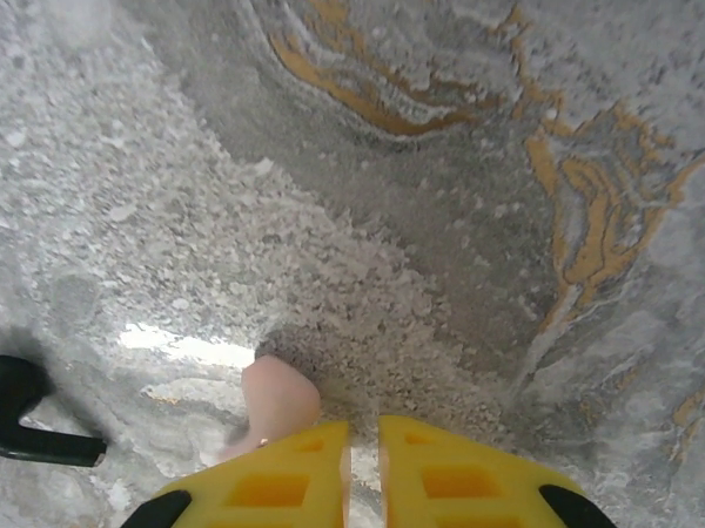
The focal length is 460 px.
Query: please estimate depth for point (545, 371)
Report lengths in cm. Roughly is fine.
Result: Approximately 9 centimetres.
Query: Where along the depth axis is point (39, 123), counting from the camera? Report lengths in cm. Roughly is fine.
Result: Approximately 8 centimetres.
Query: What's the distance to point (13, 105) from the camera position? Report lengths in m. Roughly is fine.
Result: Approximately 0.08 metres.
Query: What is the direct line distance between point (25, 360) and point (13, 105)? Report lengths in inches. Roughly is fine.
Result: Approximately 2 inches.
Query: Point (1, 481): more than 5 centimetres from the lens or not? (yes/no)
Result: Yes.
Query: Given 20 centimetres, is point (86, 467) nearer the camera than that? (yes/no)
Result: Yes.
